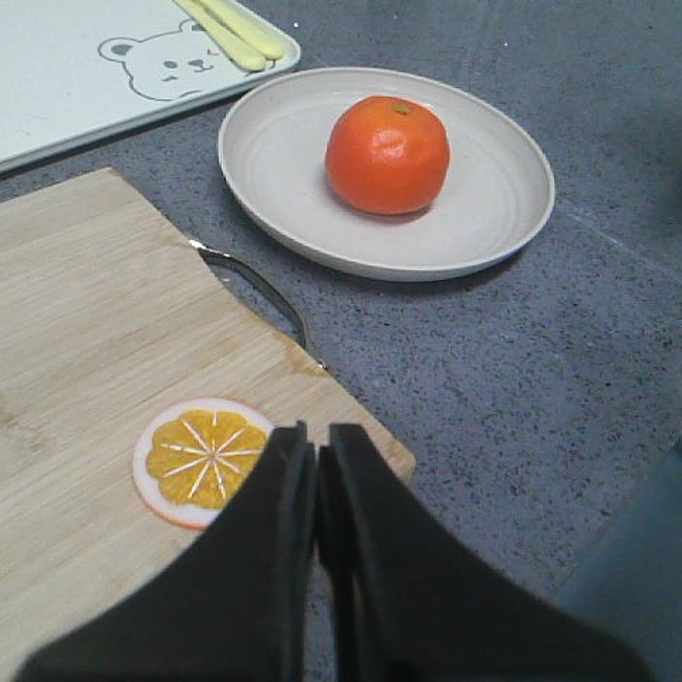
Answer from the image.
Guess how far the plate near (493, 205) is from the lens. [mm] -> About 436mm.
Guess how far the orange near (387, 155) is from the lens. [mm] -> About 377mm.
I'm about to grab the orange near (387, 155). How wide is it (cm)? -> About 6.8cm.
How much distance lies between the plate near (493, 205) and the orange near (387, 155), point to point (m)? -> About 0.095m.
